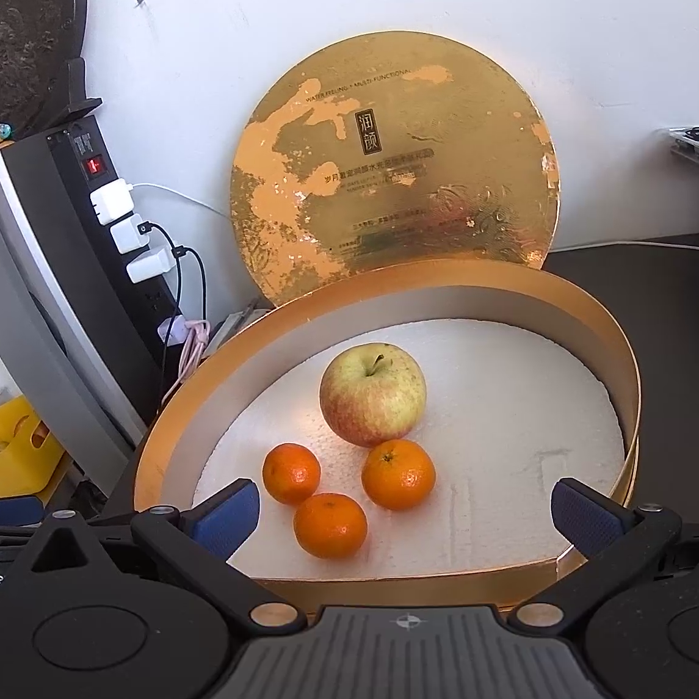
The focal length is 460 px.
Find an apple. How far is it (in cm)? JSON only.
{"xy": [372, 389], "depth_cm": 30.4}
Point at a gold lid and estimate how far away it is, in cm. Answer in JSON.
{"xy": [392, 146], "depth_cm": 41.9}
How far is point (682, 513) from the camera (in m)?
0.241
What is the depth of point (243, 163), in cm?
44.7
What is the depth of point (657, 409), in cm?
31.2
